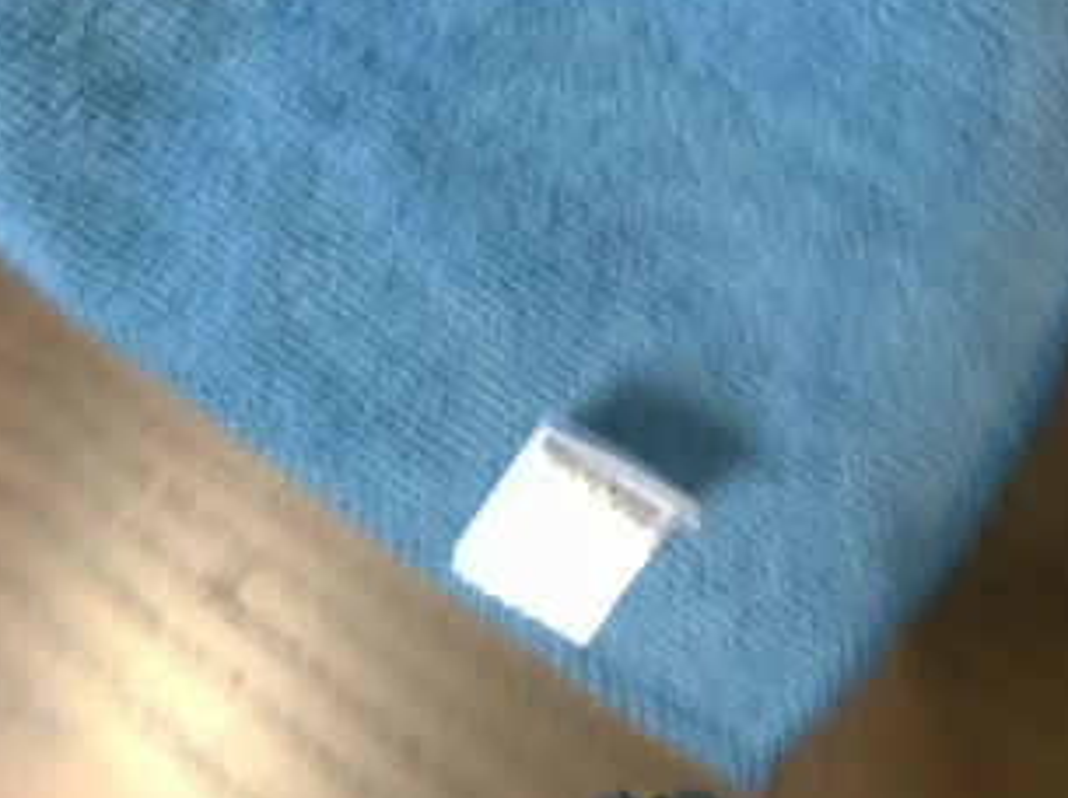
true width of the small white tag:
2.2 cm
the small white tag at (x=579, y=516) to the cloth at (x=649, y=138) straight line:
5.1 cm
